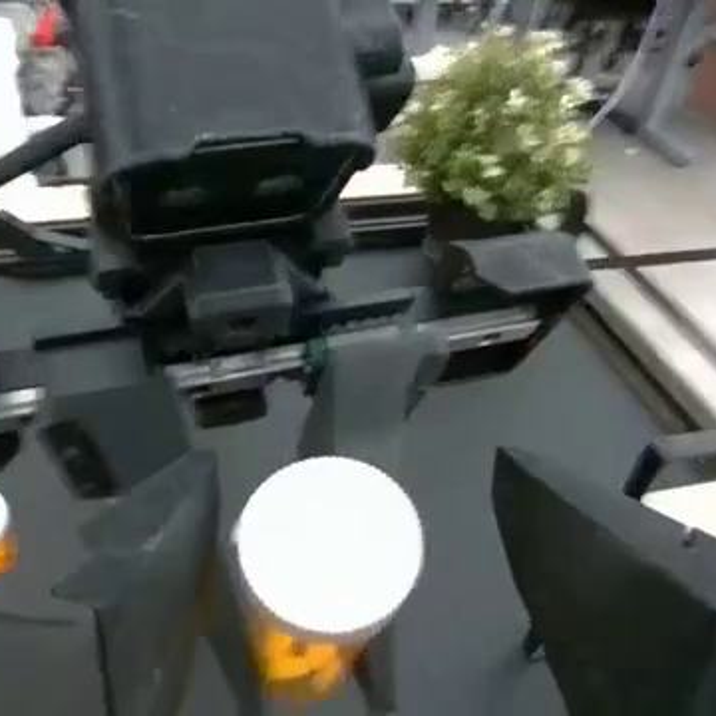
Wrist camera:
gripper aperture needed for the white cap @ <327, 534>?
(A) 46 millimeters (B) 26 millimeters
(B) 26 millimeters
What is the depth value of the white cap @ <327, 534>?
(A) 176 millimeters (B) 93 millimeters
(B) 93 millimeters
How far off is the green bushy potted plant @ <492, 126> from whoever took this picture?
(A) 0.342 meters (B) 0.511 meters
(B) 0.511 meters
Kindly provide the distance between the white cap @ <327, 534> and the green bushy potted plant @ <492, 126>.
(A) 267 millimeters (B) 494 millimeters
(B) 494 millimeters
